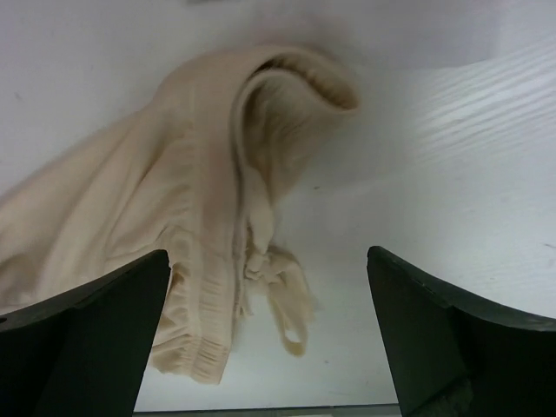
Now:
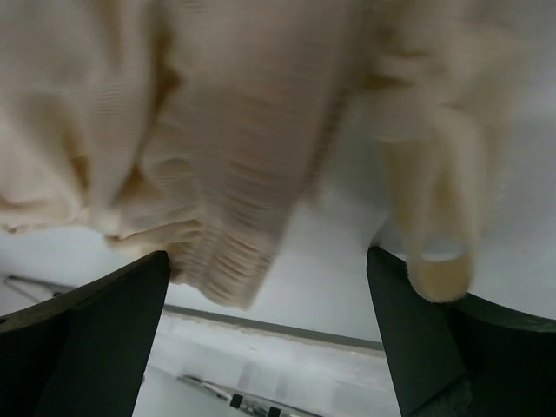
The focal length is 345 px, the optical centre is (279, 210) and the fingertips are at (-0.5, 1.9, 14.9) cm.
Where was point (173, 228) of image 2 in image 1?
[175, 340]
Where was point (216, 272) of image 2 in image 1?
[200, 361]
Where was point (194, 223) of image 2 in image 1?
[186, 336]
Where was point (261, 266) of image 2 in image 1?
[224, 353]
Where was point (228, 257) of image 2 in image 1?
[206, 351]
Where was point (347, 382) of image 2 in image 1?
out of view
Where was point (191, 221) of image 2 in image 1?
[185, 335]
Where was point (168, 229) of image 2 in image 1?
[172, 341]
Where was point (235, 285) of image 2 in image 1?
[211, 367]
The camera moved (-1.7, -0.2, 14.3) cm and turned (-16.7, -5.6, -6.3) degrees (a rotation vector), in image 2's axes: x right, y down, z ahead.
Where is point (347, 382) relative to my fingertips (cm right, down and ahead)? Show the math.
Match in image 1: out of view, so can't triangulate
Estimated depth ≈ 33.3 cm
Right of the camera ≈ 6.7 cm
Down from the camera ≈ 16.8 cm
Offset = (right, down, depth) − fingertips = (6.7, 16.8, 33.3) − (-0.5, 1.9, 14.9) = (7.2, 14.9, 18.4) cm
Between the fingers? no
